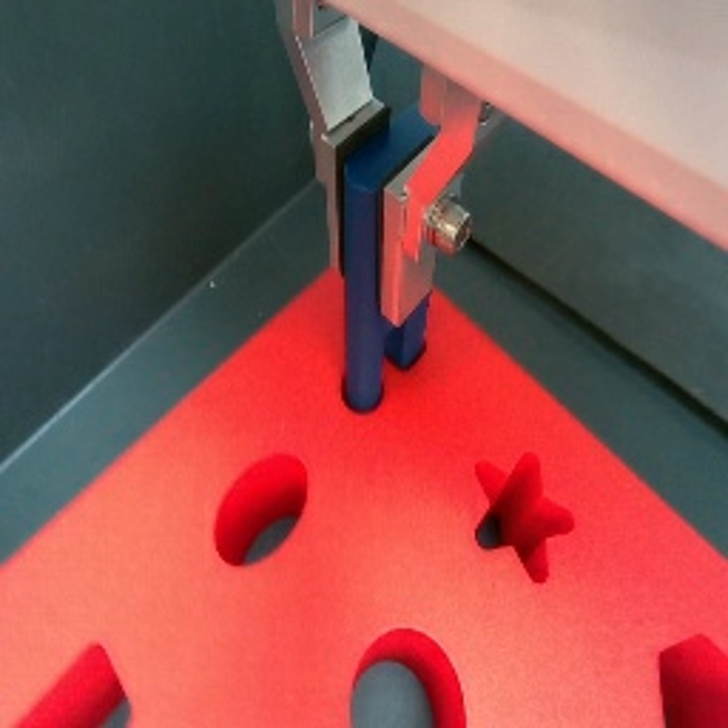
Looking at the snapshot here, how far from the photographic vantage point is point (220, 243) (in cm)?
27.3

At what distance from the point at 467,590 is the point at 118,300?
0.20 meters

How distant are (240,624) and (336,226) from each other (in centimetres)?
10.0

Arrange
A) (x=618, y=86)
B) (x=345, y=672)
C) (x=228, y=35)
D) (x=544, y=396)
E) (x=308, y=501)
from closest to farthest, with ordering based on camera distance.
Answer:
(x=618, y=86) < (x=345, y=672) < (x=308, y=501) < (x=544, y=396) < (x=228, y=35)

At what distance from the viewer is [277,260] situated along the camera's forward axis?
281 mm

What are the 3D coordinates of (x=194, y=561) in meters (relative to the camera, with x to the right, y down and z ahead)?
(-0.055, 0.050, 0.150)

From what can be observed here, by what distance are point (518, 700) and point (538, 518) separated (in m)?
0.05

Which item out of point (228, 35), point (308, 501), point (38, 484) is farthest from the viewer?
point (228, 35)

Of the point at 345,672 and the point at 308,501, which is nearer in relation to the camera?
the point at 345,672

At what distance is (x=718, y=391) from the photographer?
23.1cm

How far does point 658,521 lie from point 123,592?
0.622 feet

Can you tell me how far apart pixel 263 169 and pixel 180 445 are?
0.16 metres

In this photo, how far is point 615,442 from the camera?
233 millimetres

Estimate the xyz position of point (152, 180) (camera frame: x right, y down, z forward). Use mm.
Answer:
(-107, -72, 231)

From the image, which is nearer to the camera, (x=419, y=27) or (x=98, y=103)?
(x=419, y=27)

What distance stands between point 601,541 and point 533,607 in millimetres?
34

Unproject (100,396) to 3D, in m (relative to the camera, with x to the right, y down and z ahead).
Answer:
(-0.134, 0.013, 0.232)

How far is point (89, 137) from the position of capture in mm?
204

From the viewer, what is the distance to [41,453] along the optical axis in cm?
21.7

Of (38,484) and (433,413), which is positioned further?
(38,484)

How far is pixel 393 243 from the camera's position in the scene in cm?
12.8

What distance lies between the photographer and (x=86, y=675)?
143 millimetres

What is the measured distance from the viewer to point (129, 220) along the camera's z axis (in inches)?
8.98
